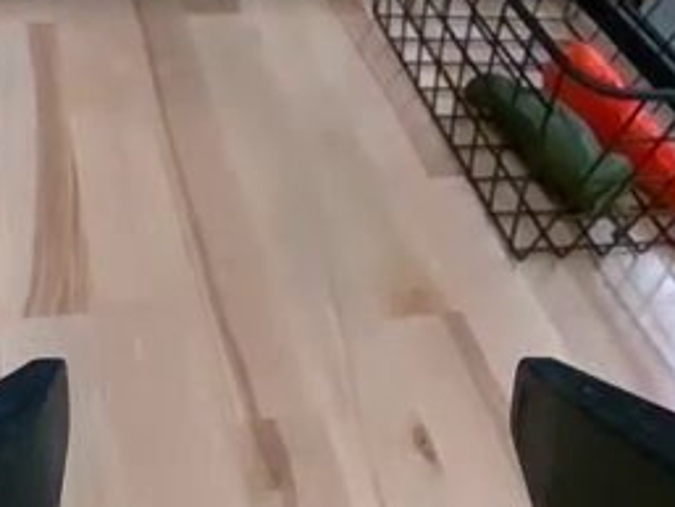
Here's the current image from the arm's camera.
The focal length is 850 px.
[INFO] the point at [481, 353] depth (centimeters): 42
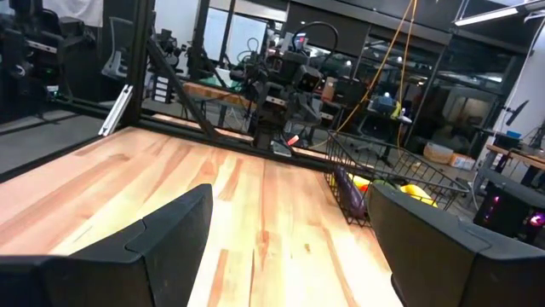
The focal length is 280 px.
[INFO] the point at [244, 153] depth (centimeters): 76
